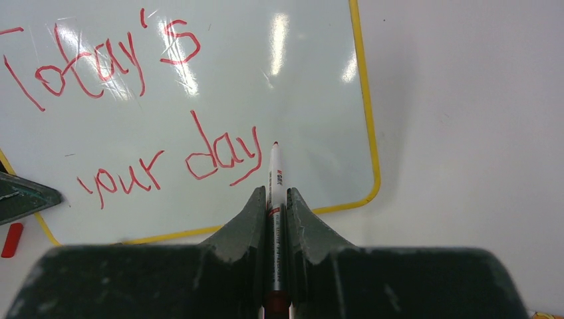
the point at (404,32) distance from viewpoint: 416 millimeters
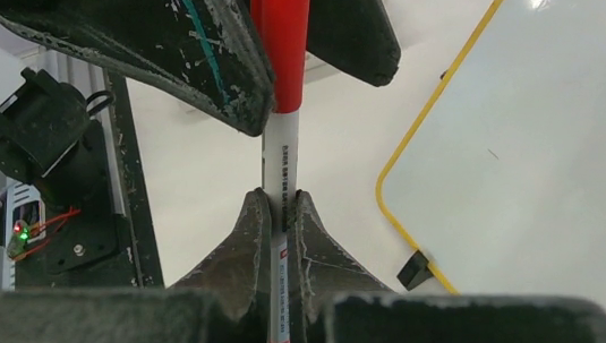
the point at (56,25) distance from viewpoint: 120 millimeters
